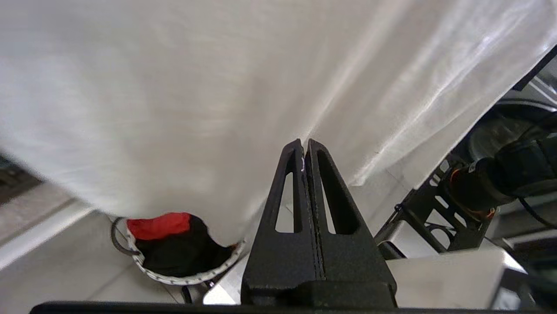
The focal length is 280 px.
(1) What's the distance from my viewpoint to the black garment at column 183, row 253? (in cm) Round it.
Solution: About 83 centimeters from the camera.
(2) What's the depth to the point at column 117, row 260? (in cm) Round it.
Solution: I'd estimate 104 centimeters.
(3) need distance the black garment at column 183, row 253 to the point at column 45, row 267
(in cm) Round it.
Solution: Roughly 55 centimeters.
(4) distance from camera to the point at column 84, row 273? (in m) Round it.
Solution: Estimated at 0.99 meters.
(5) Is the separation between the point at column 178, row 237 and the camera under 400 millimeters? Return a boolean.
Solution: false
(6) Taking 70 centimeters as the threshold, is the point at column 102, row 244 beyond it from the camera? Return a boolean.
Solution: true
